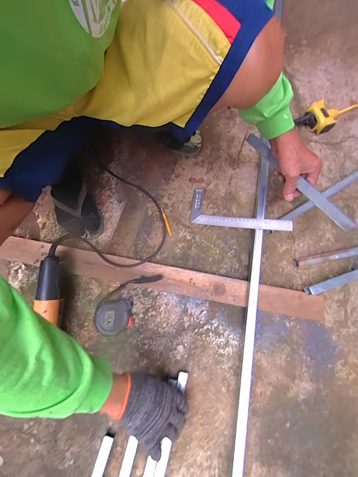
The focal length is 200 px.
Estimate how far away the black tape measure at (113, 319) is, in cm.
46.9
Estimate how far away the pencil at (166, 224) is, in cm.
54.0
